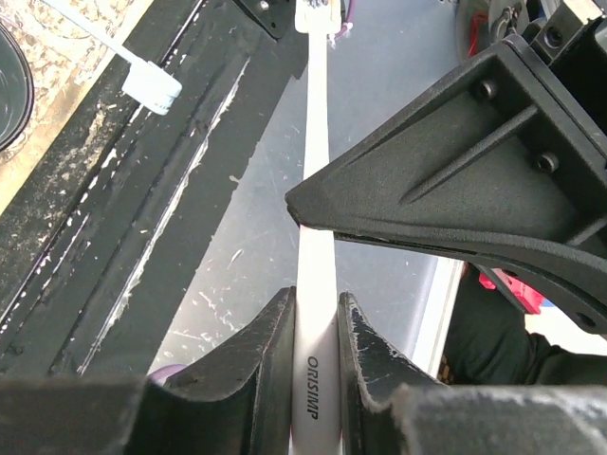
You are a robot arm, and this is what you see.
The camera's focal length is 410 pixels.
| point-to-point distance point (x=123, y=180)–the slim pale toothbrush at (x=317, y=275) (millimeters) | 269 |
| estimated depth of the slim pale toothbrush at (x=317, y=275) (millimeters) | 128 |
| point (x=38, y=30) depth from viewpoint (millimeters) | 309 |
